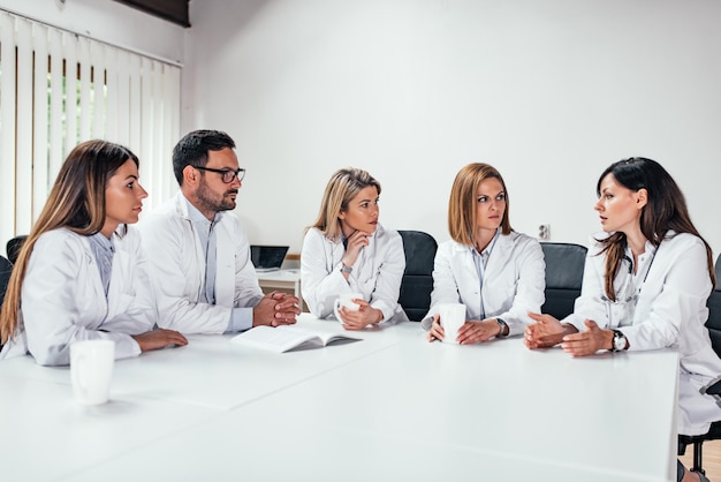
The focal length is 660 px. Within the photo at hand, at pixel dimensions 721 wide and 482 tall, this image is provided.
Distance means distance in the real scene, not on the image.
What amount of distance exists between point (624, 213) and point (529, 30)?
6.99 feet

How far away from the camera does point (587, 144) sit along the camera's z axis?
380cm

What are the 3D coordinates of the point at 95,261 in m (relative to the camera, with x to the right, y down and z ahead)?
(-0.71, 0.05, 1.78)

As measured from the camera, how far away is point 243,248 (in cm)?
263

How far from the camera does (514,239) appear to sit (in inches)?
101

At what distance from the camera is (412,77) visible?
4254 millimetres

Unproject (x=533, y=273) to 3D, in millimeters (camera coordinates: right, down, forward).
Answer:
(640, 121, 2453)

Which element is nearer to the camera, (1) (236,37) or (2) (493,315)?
(2) (493,315)

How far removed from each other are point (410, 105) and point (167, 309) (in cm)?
256

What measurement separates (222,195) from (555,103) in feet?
7.39

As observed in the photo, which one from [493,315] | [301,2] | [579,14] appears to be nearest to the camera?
[493,315]

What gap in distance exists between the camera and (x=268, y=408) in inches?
49.9

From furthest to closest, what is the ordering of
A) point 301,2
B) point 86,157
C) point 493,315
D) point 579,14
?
1. point 301,2
2. point 579,14
3. point 493,315
4. point 86,157

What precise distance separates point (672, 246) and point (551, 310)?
2.33 feet

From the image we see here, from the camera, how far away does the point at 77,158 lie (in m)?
1.82

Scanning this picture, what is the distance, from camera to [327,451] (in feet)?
3.43

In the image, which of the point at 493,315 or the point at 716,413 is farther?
the point at 493,315

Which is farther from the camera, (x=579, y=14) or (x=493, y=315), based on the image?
(x=579, y=14)

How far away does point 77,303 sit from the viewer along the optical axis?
1751 mm

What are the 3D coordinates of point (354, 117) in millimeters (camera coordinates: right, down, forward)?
(-42, -828, 4441)

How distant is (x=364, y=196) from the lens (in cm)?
277

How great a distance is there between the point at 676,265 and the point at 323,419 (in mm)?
1330

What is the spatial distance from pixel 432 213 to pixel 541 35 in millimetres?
1240
